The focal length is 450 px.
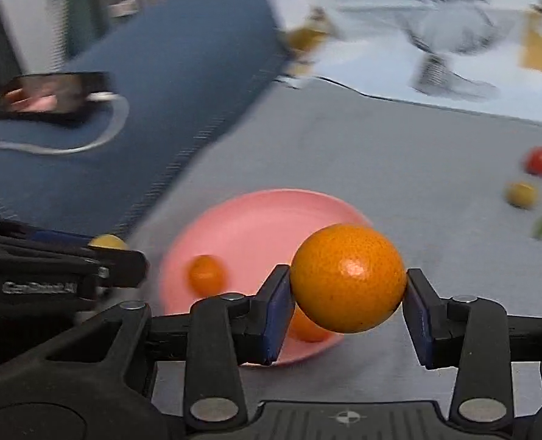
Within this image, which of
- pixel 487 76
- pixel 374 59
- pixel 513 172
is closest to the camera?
pixel 513 172

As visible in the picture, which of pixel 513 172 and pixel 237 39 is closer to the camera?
pixel 513 172

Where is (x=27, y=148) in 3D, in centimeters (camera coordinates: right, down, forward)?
(-23.7, -6.1, 39.1)

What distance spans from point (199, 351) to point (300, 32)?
699 millimetres

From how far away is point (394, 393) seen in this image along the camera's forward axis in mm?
317

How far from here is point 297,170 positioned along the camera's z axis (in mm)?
527

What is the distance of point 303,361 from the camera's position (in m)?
0.355

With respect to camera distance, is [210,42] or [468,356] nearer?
[468,356]

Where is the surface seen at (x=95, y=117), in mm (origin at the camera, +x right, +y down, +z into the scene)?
(-180, -98, 431)

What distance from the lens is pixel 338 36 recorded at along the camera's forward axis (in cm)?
72.7

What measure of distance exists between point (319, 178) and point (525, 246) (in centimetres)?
23.8

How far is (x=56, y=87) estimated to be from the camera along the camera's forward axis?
17.31 inches

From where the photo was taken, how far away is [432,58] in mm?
626

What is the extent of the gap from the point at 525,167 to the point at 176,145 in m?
0.403

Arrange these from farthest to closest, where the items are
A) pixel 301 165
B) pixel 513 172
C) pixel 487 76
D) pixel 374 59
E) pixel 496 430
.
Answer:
pixel 374 59, pixel 487 76, pixel 301 165, pixel 513 172, pixel 496 430

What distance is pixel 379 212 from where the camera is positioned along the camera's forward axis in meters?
0.455

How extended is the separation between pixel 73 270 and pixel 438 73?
23.44 inches

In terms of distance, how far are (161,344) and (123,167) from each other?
395mm

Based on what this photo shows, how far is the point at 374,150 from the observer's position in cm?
53.0

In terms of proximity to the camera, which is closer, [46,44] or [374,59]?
[374,59]

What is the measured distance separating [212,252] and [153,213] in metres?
0.085

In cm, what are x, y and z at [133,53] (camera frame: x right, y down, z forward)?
(-17.4, -19.5, 51.4)

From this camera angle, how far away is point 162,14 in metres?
0.589
